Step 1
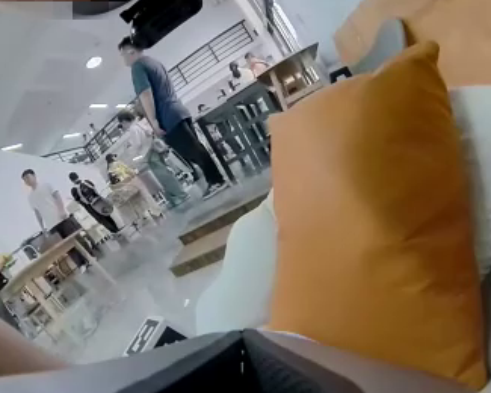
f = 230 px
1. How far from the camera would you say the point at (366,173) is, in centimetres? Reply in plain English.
The camera sees the point at (366,173) at a depth of 28.5 centimetres.
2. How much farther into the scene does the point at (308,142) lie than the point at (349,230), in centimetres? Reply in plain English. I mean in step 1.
How much farther the point at (308,142) is than the point at (349,230) from the camera: 8.7 centimetres.
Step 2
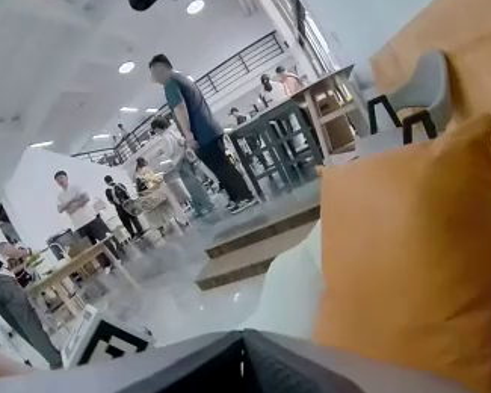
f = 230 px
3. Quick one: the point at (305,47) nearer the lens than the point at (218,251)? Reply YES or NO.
NO
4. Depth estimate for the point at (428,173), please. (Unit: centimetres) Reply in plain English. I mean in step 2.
The point at (428,173) is at a depth of 29.6 centimetres.
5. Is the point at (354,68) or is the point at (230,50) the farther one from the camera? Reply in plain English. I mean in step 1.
Of the point at (354,68) and the point at (230,50), the more distant from the viewpoint is the point at (230,50).
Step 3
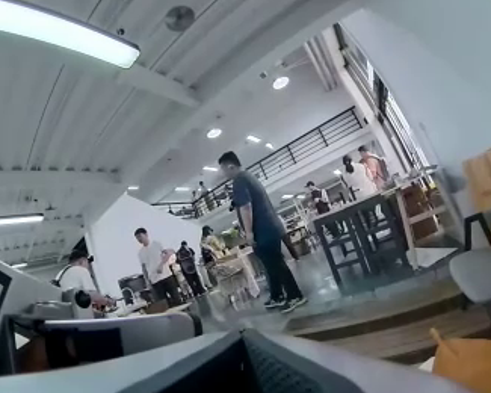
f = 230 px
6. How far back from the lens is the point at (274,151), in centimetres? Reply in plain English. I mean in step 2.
In camera coordinates, the point at (274,151) has a depth of 231.1 centimetres.
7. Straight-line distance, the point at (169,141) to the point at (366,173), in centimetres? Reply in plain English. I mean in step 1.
Measured point to point, the point at (169,141) and the point at (366,173) are 200.4 centimetres apart.
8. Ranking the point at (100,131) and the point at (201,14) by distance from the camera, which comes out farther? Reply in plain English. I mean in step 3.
Of the point at (100,131) and the point at (201,14), the one with the larger depth is the point at (100,131).
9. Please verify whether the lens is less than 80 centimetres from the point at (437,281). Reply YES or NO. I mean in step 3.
NO
